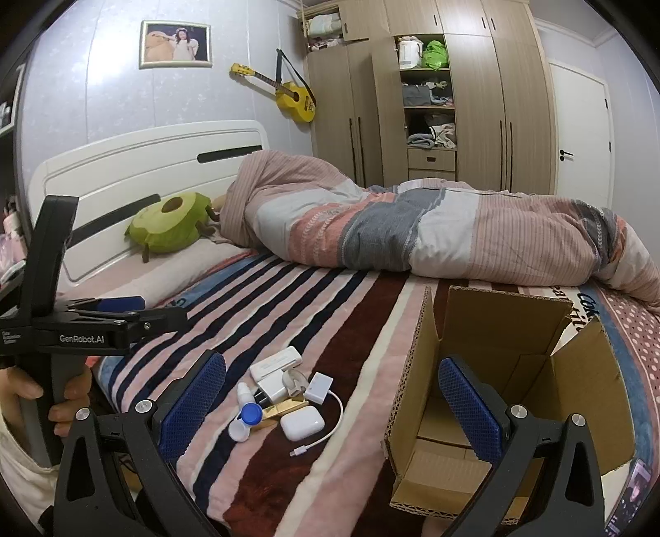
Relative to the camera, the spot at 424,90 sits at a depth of 151.6 cm.
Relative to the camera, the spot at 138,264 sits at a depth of 70.1 cm.
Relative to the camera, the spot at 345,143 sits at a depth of 202.9 cm.
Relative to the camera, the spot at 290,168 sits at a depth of 96.8 cm.
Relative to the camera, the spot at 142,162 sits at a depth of 81.0 cm.
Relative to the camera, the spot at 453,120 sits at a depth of 160.0 cm.
